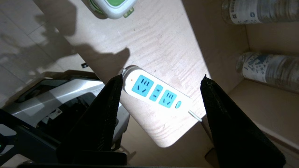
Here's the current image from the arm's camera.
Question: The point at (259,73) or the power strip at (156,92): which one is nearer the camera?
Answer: Pretty sure it's the power strip at (156,92).

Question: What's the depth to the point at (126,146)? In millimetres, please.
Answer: Roughly 1207 millimetres.

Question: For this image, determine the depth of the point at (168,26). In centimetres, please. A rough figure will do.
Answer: I'd say 30 centimetres.

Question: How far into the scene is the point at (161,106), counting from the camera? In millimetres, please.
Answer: Maybe 309 millimetres.

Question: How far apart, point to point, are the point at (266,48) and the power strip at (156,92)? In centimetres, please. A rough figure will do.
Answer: Roughly 30 centimetres in a straight line.

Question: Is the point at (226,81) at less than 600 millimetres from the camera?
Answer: Yes

